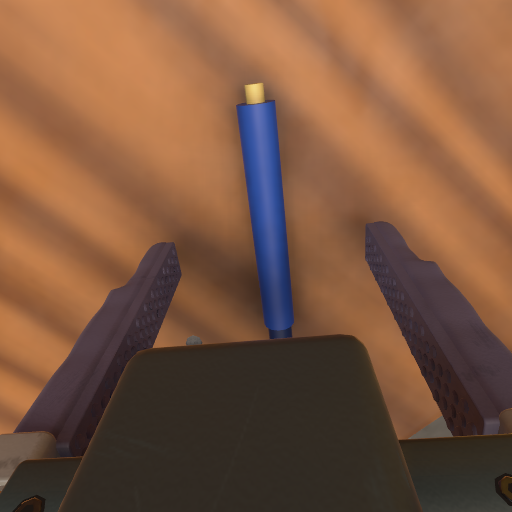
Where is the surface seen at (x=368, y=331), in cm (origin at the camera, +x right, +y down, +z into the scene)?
(6.3, 4.2, 21.6)

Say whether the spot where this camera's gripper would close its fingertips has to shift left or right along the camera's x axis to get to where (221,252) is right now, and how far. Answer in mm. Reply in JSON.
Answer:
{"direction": "left", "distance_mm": 24}

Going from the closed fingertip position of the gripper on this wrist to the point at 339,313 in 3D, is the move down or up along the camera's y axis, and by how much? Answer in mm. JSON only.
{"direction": "down", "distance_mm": 34}

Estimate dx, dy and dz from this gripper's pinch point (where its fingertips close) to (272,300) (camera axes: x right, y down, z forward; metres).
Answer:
(0.002, 0.024, 0.021)

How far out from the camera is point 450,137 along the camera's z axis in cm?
16.8

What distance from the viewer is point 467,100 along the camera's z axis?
0.16 m

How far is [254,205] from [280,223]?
14 millimetres

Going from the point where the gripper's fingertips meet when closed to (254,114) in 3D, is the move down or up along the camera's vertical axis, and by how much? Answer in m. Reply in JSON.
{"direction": "up", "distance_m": 0.052}

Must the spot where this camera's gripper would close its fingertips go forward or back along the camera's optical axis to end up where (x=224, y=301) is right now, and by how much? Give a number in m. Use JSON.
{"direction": "forward", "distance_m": 0.041}

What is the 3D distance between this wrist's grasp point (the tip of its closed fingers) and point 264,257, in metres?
0.01

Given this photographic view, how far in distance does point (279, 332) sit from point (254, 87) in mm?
117

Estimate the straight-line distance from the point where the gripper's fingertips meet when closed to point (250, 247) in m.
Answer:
0.03

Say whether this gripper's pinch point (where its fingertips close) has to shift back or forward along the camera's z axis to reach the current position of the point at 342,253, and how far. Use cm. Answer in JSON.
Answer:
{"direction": "forward", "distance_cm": 2.6}

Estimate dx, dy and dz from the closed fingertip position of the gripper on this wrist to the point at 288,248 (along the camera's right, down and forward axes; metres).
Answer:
(0.010, -0.001, 0.025)

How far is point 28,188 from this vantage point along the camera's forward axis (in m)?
0.18

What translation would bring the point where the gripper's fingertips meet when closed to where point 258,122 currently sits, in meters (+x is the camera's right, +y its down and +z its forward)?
(-0.005, -0.050, -0.016)

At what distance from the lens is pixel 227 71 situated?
15.9 centimetres

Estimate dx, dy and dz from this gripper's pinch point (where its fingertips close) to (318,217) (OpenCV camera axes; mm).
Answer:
(24, -16, 18)

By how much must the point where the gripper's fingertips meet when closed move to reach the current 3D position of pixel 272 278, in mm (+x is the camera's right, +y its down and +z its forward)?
(2, 13, 15)

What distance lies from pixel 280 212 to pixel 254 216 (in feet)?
0.04
